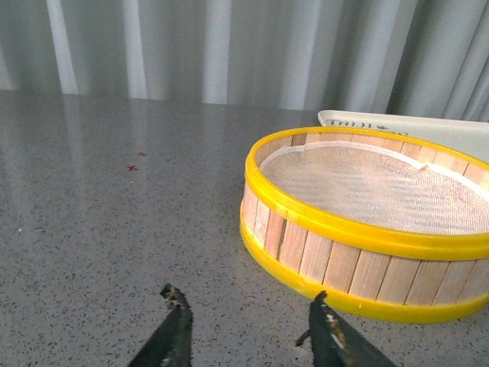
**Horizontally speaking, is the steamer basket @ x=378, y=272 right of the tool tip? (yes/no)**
Yes.

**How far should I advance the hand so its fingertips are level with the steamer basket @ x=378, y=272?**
About 11.5 centimetres.

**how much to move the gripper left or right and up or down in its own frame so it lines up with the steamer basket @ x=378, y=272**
Right by 9.5 centimetres; down by 7.0 centimetres.

